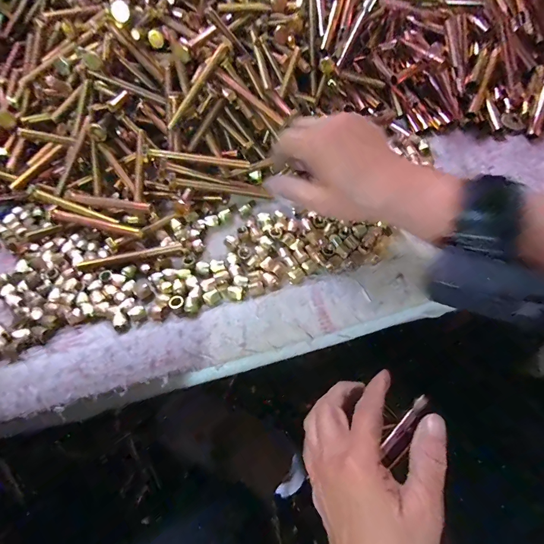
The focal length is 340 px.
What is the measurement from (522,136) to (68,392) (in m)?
0.494

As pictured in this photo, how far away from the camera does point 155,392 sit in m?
0.276

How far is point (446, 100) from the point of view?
38.1 cm

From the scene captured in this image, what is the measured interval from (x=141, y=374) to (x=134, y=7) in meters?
0.445

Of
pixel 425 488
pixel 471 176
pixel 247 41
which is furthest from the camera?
pixel 247 41

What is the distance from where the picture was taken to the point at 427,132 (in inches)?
15.19

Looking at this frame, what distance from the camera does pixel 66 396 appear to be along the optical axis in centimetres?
26.9

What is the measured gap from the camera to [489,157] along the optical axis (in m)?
0.353

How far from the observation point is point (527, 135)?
1.166ft

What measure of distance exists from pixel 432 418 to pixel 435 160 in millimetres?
274

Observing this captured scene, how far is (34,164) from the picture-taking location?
359 millimetres

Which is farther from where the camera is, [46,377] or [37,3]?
[37,3]

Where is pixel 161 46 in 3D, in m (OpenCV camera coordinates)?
(-0.122, -0.251, 0.378)

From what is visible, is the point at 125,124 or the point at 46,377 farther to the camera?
the point at 125,124

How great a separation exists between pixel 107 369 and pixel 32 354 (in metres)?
0.068

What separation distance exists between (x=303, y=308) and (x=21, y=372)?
0.773 ft

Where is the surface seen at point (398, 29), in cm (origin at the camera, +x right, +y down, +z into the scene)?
(14.6, -28.0, 39.3)

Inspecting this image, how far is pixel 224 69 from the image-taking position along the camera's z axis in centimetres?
35.1

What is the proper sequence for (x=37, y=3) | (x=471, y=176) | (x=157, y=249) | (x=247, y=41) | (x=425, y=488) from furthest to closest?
(x=37, y=3) > (x=247, y=41) > (x=471, y=176) > (x=157, y=249) > (x=425, y=488)

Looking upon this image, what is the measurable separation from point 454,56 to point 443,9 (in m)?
0.063

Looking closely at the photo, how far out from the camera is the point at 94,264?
318 mm

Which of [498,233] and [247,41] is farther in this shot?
[247,41]

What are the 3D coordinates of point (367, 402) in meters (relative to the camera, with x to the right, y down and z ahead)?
(0.069, 0.095, 0.245)
